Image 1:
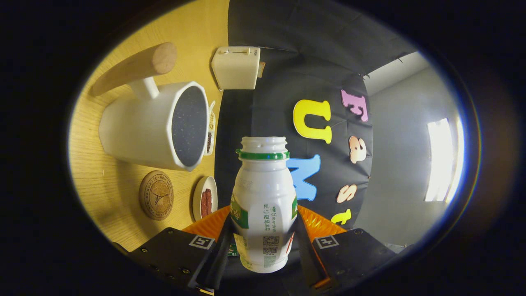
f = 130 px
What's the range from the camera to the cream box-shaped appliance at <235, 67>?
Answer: 340 millimeters
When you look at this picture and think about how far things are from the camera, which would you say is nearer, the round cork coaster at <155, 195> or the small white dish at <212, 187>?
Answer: the round cork coaster
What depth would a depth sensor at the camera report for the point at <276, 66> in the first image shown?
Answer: 821 millimeters
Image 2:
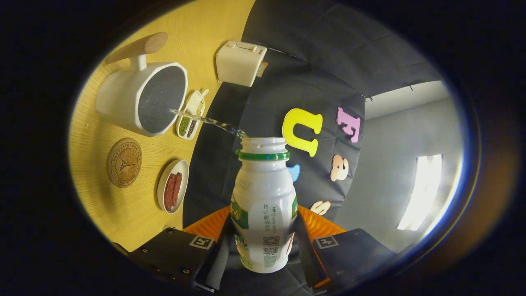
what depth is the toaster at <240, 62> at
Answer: 340 millimeters
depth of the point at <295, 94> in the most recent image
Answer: 888 millimeters
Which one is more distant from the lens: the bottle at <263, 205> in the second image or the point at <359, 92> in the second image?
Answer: the point at <359, 92> in the second image
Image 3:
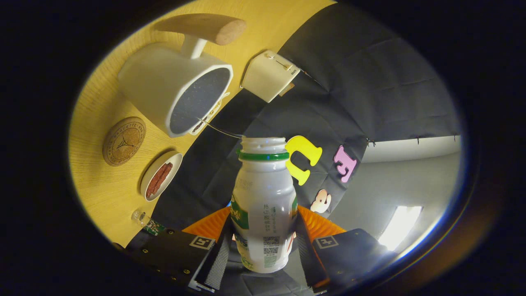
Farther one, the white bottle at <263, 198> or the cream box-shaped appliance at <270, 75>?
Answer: the cream box-shaped appliance
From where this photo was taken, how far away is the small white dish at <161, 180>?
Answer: 325 millimeters
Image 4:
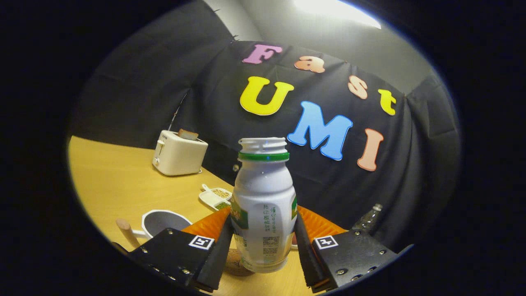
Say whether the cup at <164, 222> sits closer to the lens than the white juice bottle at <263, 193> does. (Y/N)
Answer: N
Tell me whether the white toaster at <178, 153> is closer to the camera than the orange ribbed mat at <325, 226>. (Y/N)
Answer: N
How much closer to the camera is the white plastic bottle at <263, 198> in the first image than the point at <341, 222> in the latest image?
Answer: 562 millimeters
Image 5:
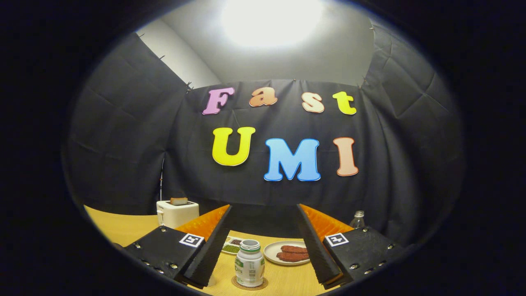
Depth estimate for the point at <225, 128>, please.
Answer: 989 millimeters
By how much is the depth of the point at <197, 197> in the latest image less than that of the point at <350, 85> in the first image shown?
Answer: 145 millimeters
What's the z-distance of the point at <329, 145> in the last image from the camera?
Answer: 804 millimeters
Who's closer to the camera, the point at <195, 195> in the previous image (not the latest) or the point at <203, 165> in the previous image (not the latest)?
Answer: the point at <195, 195> in the previous image (not the latest)
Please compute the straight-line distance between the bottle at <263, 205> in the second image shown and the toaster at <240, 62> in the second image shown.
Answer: 465 millimeters
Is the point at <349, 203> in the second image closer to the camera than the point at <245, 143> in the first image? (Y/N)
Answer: N
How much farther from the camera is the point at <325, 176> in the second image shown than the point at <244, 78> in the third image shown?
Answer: 534 millimeters
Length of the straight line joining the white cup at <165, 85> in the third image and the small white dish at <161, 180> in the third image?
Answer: 417 millimeters
